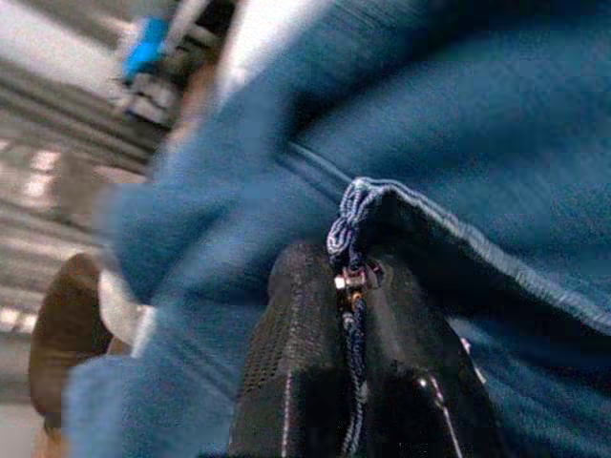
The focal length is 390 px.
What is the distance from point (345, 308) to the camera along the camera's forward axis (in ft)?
0.27

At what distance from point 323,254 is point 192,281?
44 millimetres

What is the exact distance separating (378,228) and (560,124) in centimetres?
4.5

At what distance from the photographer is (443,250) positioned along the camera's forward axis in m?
0.09

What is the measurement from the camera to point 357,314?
78 mm

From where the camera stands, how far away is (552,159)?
0.08m

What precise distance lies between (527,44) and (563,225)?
1.63 inches

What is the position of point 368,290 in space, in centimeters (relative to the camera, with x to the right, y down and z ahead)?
(1.2, 1.2, 7.6)

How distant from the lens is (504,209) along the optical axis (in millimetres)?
87

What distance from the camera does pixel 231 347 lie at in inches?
4.12

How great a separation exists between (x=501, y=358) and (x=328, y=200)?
0.06m

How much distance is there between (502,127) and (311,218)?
5.0 centimetres

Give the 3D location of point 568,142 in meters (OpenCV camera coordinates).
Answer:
(0.056, -0.019, 0.082)

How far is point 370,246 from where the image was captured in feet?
0.29

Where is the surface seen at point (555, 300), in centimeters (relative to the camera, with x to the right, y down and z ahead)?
(5.0, 1.5, 7.7)

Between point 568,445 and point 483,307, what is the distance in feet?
0.10

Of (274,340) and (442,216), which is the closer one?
(274,340)

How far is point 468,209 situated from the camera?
0.293 feet

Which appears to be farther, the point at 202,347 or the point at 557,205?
the point at 202,347

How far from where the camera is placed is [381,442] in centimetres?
6.3
